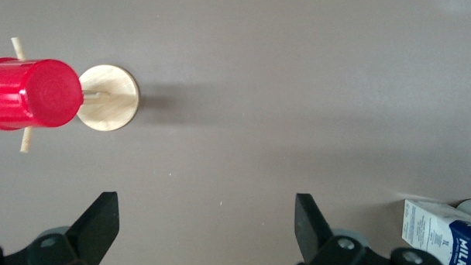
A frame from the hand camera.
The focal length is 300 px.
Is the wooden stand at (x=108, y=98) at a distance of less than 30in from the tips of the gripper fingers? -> yes
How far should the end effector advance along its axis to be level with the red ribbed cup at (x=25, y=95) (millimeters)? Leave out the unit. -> 101
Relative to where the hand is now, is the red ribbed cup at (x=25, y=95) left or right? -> left
